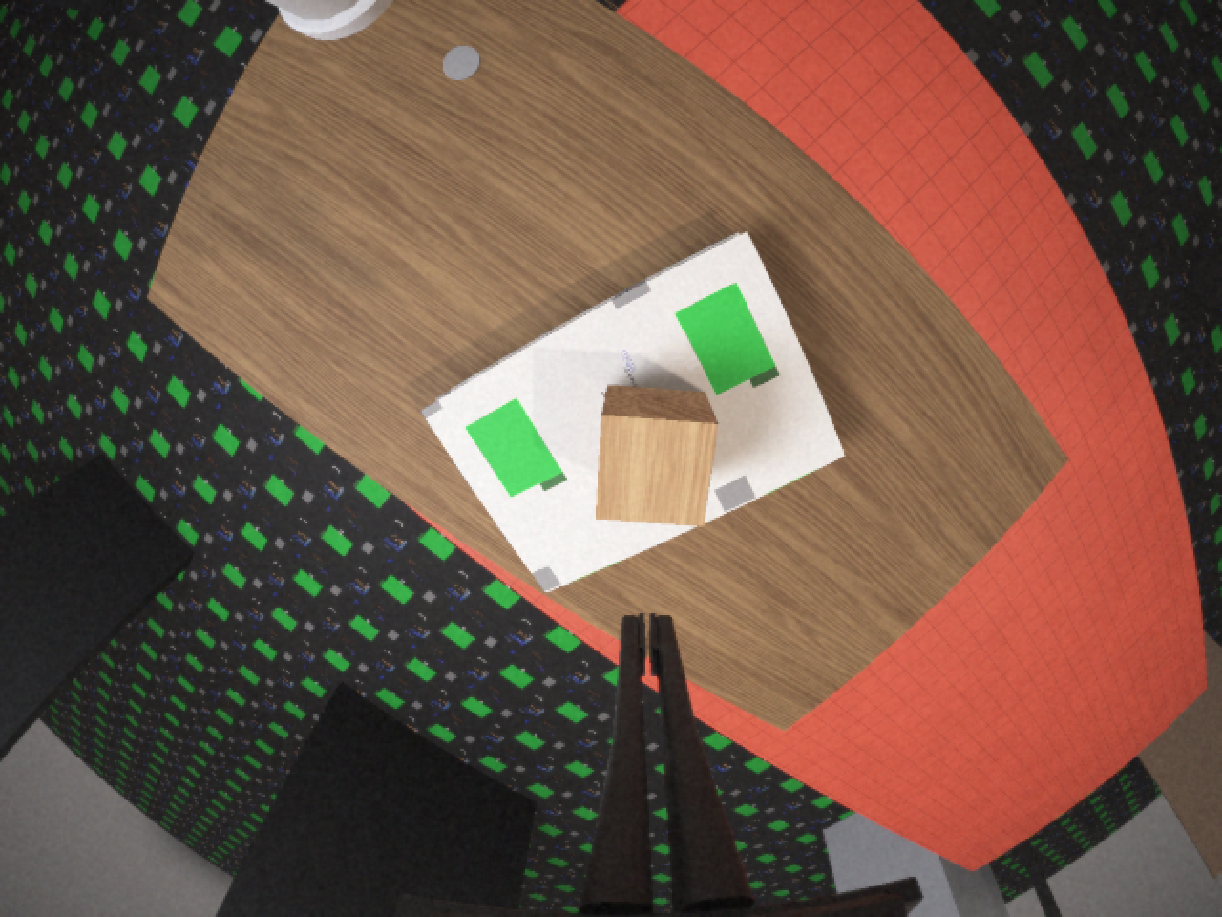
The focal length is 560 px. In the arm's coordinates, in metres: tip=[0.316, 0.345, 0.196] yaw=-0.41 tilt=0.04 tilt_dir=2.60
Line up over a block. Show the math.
Block: pixel (655, 455)
Spot straight below the gripper: (643, 462)
Error right in the image ≈ 0.006 m
Error up in the image ≈ 0.004 m
Image right, in the arm's axes = (cos(yaw), sin(yaw)) = (cos(-0.41), sin(-0.41)) = (0.917, -0.399)
Image up, in the arm's axes = (-sin(yaw), cos(yaw)) = (0.399, 0.917)
Move = error right × image right + error up × image up = 0.006 × (0.917, -0.399) + 0.004 × (0.399, 0.917) = (0.007, 0.001) m
New position = tip + move = (0.316, 0.345) + (0.007, 0.001) = (0.323, 0.346) m
Length of the move = √(0.007² + 0.001²) = 0.007 m
Already lined up (within 0.02 m)? 0.007 < 0.02, so yes
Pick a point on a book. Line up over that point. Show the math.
Book: pixel (638, 342)
Spot straight below the gripper: (643, 462)
Error right in the image ≈ -0.003 m
Error up in the image ≈ 0.049 m
Image right, in the arm's axes = (cos(yaw), sin(yaw)) = (cos(-0.41), sin(-0.41)) = (0.917, -0.399)
Image up, in the arm's axes = (-sin(yaw), cos(yaw)) = (0.399, 0.917)
Move = error right × image right + error up × image up = -0.003 × (0.917, -0.399) + 0.049 × (0.399, 0.917) = (0.017, 0.046) m
New position = tip + move = (0.316, 0.345) + (0.017, 0.046) = (0.333, 0.391) m
Length of the move = √(0.017² + 0.046²) = 0.049 m
Already lined up (within 0.02 m)? 0.049 ≥ 0.02, so no
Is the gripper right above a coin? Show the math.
Coin: pixel (461, 62)
Spot straight below the gripper: (643, 462)
Error right in the image ≈ -0.111 m
Error up in the image ≈ 0.227 m
Image right, in the arm's axes = (cos(yaw), sin(yaw)) = (cos(-0.41), sin(-0.41)) = (0.917, -0.399)
Image up, in the arm's axes = (-sin(yaw), cos(yaw)) = (0.399, 0.917)
Move = error right × image right + error up × image up = -0.111 × (0.917, -0.399) + 0.227 × (0.399, 0.917) = (-0.011, 0.252) m
New position = tip + move = (0.316, 0.345) + (-0.011, 0.252) = (0.305, 0.597) m
Length of the move = √((-0.011)² + 0.252²) = 0.252 m
Lined up (within 0.02 m)? 0.252 ≥ 0.02, so no
